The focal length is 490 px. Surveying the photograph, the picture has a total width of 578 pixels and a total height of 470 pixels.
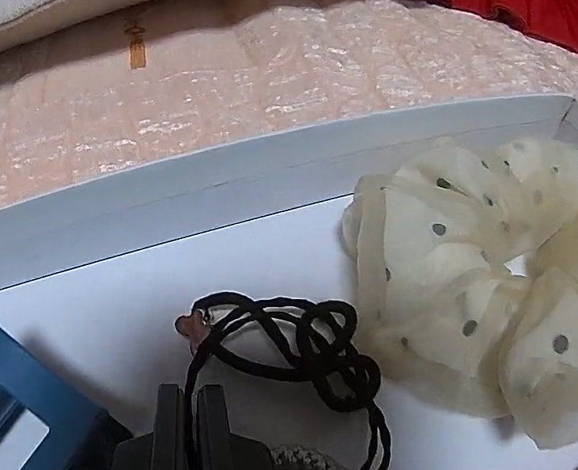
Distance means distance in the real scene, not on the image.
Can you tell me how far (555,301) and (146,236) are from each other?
123mm

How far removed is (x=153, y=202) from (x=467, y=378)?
10.6cm

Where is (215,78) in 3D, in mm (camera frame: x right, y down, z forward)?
(-31, -72, 214)

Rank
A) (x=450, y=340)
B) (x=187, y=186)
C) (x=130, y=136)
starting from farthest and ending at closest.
(x=130, y=136)
(x=187, y=186)
(x=450, y=340)

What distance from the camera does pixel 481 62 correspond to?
23.3cm

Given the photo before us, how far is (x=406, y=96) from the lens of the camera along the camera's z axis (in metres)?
0.215

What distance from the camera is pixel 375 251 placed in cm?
13.4

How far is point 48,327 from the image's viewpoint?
0.139 meters

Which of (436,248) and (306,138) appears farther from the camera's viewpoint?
(306,138)

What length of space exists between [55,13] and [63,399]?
0.595 ft

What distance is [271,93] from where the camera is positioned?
20.9 cm

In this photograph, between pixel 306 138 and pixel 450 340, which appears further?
pixel 306 138

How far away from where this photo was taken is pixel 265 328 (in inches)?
5.52

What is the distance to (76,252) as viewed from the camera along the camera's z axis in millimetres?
148

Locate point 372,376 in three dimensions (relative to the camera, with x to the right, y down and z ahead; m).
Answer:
(0.025, 0.039, 0.133)

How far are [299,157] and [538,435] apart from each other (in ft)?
0.354

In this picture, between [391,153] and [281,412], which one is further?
[391,153]

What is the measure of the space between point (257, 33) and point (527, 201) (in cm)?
15.7

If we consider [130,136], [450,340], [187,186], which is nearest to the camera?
[450,340]

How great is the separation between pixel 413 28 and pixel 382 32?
2.0 cm

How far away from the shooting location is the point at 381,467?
0.398 feet

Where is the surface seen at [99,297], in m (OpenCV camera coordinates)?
(-0.060, 0.020, 0.147)

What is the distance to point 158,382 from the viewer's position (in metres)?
0.132
